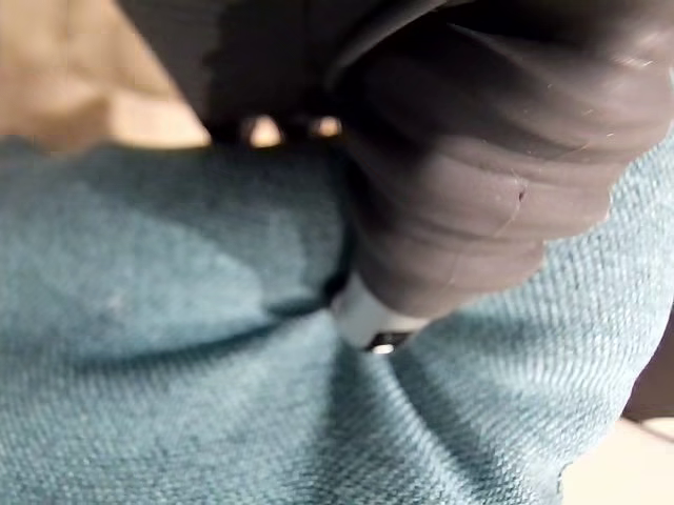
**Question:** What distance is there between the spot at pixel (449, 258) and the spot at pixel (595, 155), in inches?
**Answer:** 1.3 in

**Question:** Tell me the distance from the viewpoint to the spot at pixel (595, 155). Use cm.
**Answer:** 6.2 cm

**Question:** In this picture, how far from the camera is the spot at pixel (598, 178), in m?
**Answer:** 0.066 m

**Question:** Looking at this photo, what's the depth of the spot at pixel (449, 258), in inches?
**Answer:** 2.8 in

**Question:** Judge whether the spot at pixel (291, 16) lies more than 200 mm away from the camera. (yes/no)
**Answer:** no

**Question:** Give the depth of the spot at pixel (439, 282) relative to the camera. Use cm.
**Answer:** 7.2 cm

